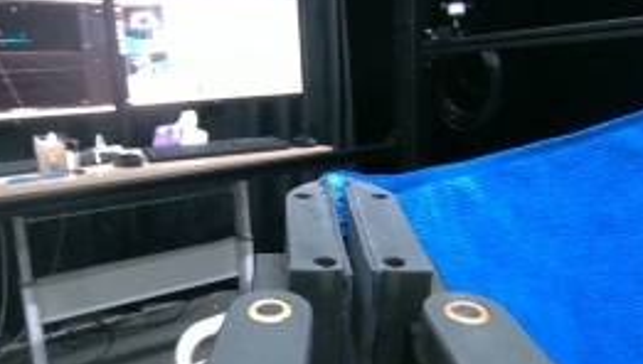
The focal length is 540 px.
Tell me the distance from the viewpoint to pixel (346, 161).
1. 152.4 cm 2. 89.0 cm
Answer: 1
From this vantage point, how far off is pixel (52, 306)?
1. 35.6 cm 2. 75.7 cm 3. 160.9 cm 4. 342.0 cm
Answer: 3
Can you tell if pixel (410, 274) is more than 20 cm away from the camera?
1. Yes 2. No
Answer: 2
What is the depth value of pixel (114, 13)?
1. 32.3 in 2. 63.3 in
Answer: 2
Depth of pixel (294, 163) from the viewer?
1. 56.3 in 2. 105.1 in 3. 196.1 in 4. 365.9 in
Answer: 1
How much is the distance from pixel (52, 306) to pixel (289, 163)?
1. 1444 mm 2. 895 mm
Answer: 2
